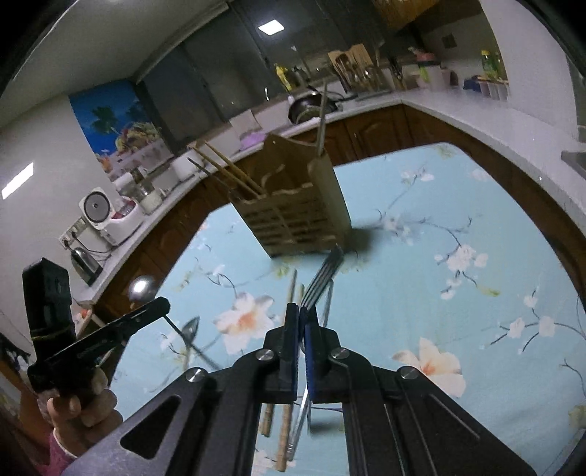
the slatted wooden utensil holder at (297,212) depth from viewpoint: 29.0 centimetres
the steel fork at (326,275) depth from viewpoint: 13.3 centimetres
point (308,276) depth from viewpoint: 30.6 centimetres
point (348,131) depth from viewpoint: 106.5 centimetres
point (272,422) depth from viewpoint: 17.1 centimetres
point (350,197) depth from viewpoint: 41.1 centimetres
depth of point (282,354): 7.5 centimetres
